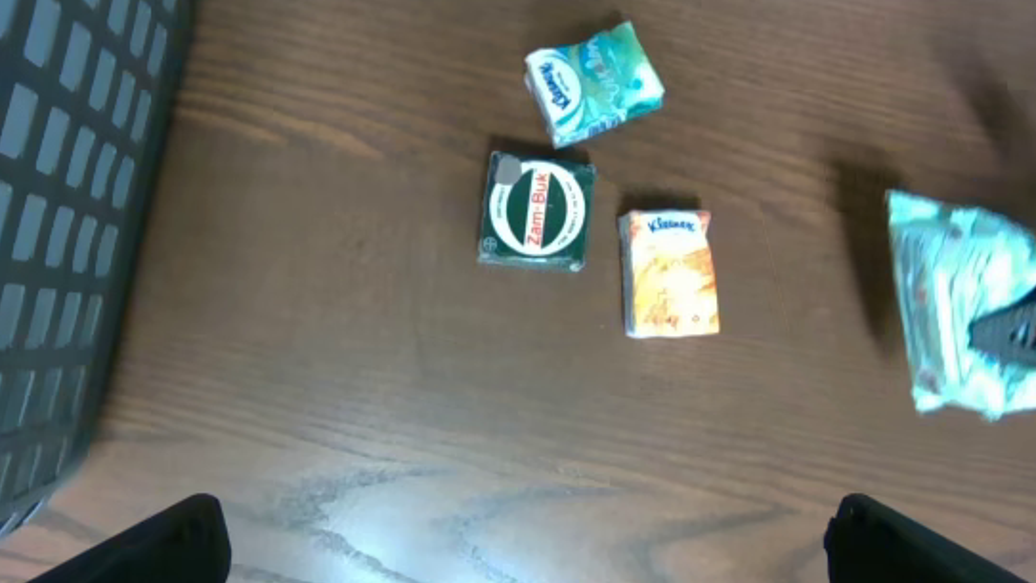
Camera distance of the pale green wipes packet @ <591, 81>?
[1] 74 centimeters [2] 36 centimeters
2

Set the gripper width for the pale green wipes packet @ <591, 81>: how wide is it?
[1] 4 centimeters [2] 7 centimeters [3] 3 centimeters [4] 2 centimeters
2

